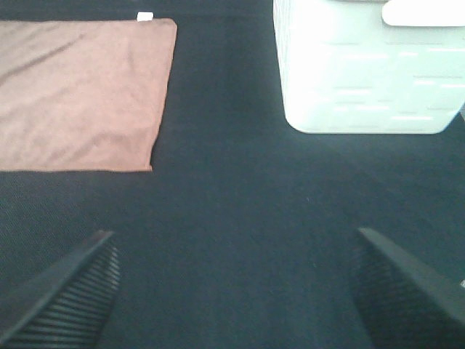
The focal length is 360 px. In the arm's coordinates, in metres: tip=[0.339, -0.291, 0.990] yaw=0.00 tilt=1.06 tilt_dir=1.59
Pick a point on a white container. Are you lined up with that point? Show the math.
White container: at (360, 74)
Where the gripper would land if lowered vertically: below the picture
Error right in the picture ≈ 0.125 m
Error up in the picture ≈ 0.237 m
Picture right, in the arm's axes = (cos(yaw), sin(yaw)) = (cos(0.00), sin(0.00)) = (1.000, 0.000)
Picture up, in the arm's axes = (-sin(yaw), cos(yaw)) = (0.000, 1.000)
Move = error right × picture right + error up × picture up = 0.125 × (1.000, 0.000) + 0.237 × (0.000, 1.000) = (0.125, 0.237) m
Goal = tip + move = (0.339, -0.291) + (0.125, 0.237) = (0.464, -0.054) m
Distance to move = √(0.125² + 0.237²) = 0.268 m
Lined up (within 0.02 m)? 0.268 ≥ 0.02, so no
